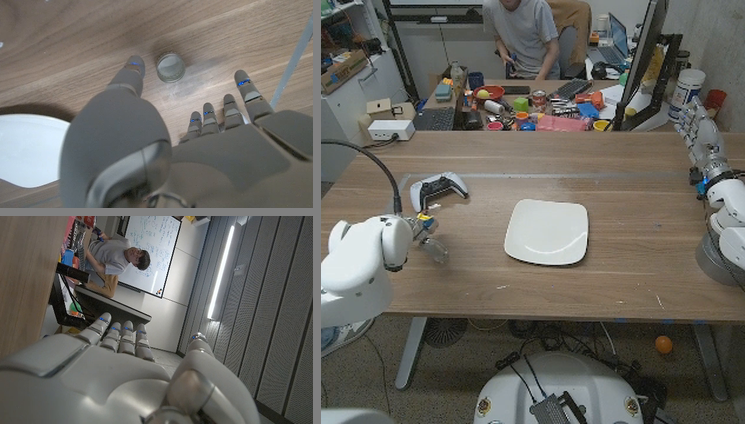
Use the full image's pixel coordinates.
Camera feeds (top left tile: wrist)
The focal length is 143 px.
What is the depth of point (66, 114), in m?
0.234
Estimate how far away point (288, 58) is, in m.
0.247
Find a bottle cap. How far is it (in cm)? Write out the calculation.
Position in the image: (171, 67)
Opposite edges: (170, 52), (170, 82)
Apparent size = 82 - 52 = 30 px
True size ≈ 4.0 cm
Depth = focal length · true size / apparent size = 143 · 4.0 / 30 = 19.1 cm
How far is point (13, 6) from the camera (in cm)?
13.2
